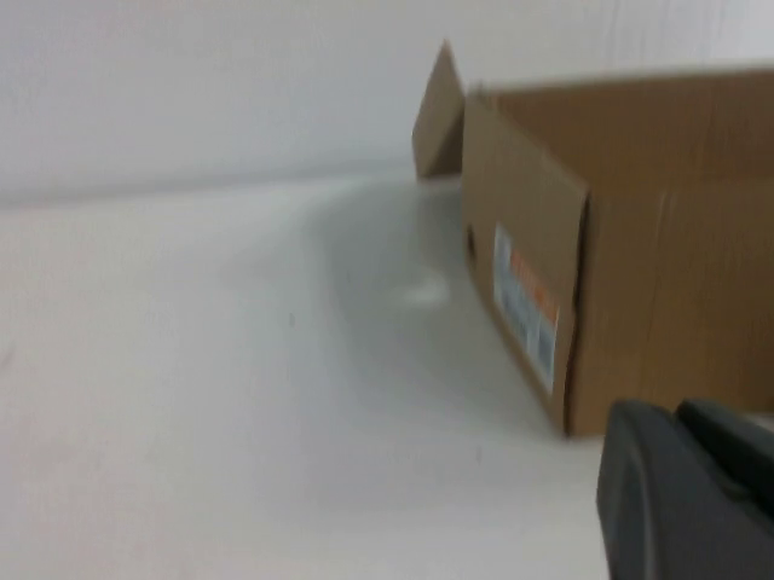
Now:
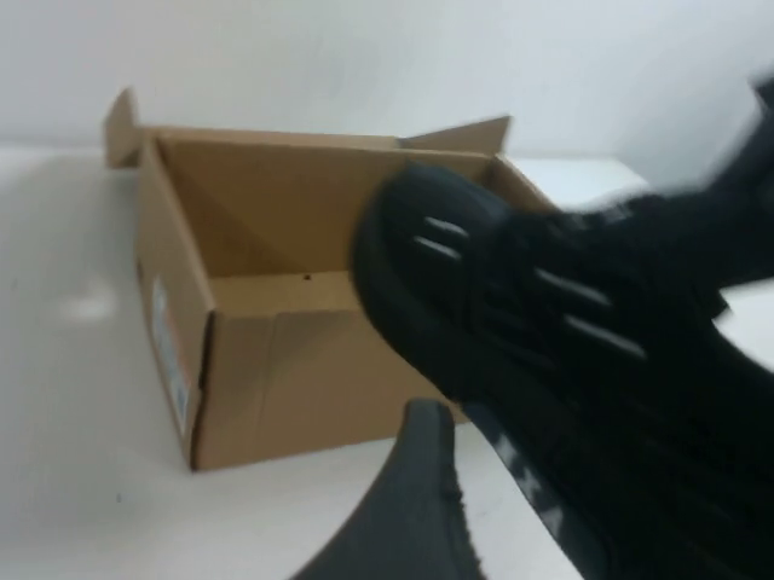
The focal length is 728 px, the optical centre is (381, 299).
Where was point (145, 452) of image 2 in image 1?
[506, 414]
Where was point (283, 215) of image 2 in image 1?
[618, 179]
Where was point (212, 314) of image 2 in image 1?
[587, 201]
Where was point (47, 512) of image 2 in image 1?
[412, 469]
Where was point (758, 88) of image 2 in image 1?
moved
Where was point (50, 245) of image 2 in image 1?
[377, 249]
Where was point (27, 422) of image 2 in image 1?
[378, 389]
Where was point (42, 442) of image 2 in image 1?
[396, 406]
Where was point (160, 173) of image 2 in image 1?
[490, 122]
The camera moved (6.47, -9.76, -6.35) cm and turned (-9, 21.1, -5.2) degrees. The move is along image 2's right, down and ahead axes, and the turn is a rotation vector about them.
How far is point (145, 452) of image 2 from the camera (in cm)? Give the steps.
In image 1: (506, 414)
Lens distortion: small
With the camera's turn undone = (506, 414) rotated by (9, -21.1, 5.2) degrees = (229, 296)
Disparity in y = 296 - 452 = -156 px
Pixels from centre = 296 - 299 = -3 px
Depth = (focal length * move down - pixels from centre * move ahead) / disparity = (728 * (-9.76) - (-3) * (-6.35)) / (-156) = (-7105.28 - 19.05) / (-156) = -7124.33 / (-156) = 45.7 cm
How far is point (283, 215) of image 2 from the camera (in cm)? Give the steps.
In image 1: (618, 179)
Lens distortion: small
With the camera's turn undone = (618, 179) rotated by (9, -21.1, 5.2) degrees = (360, 76)
Disparity in y = 76 - 215 = -139 px
Pixels from centre = 76 - 299 = -223 px
Depth = (focal length * move down - pixels from centre * move ahead) / disparity = (728 * (-9.76) - (-223) * (-6.35)) / (-139) = (-7105.28 - 1416.05) / (-139) = -8521.33 / (-139) = 61.3 cm
